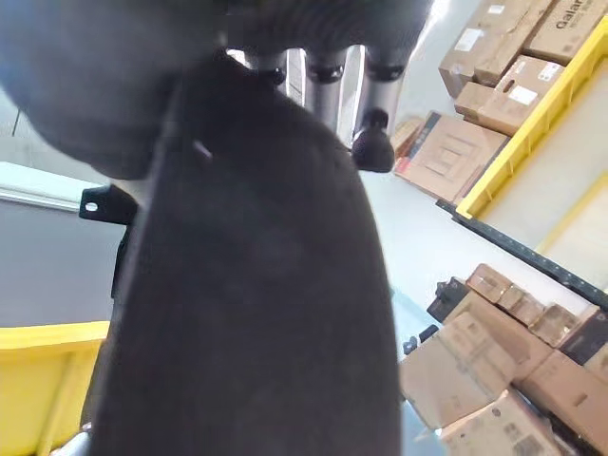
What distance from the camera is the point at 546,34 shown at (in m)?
1.19

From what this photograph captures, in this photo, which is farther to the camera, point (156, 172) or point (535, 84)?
point (535, 84)

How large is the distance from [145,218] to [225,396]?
39 mm

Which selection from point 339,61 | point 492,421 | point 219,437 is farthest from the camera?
point 492,421

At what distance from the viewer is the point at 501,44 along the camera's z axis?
1286 millimetres

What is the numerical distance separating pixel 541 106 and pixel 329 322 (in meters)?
1.60

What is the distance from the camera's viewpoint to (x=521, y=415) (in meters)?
1.03

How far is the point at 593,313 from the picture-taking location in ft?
3.94

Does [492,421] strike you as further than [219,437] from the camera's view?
Yes

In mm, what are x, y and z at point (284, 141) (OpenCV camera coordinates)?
(-1, -26, 76)

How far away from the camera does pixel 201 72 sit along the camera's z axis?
7.2cm

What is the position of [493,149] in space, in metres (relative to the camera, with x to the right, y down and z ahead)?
(0.966, -0.440, 1.416)

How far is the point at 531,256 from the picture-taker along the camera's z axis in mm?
1264

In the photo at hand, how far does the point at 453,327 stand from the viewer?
1.24 meters

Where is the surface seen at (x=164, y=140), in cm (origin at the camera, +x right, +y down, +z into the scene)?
(-2.8, -2.3, 6.7)

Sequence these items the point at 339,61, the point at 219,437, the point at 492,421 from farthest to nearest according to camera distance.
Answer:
the point at 492,421 → the point at 339,61 → the point at 219,437

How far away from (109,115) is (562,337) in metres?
1.73

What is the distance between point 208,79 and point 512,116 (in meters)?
1.60

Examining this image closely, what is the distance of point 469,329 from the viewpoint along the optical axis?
4.132 feet

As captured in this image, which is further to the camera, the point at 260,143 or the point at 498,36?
the point at 498,36

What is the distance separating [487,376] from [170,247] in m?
1.43

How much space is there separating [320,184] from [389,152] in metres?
0.07

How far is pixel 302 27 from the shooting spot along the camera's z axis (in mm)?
75
